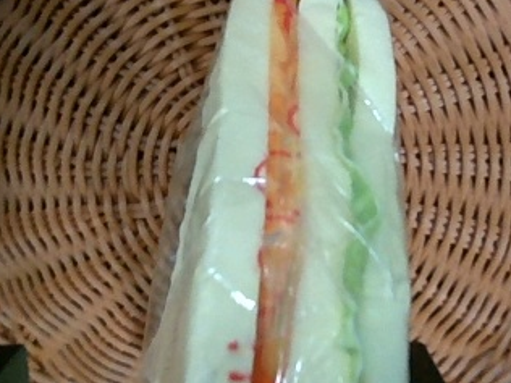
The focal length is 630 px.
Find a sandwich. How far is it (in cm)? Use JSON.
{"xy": [278, 378], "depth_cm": 13.2}
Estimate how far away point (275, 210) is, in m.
0.151
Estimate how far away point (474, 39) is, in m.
0.212
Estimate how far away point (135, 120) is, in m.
0.216
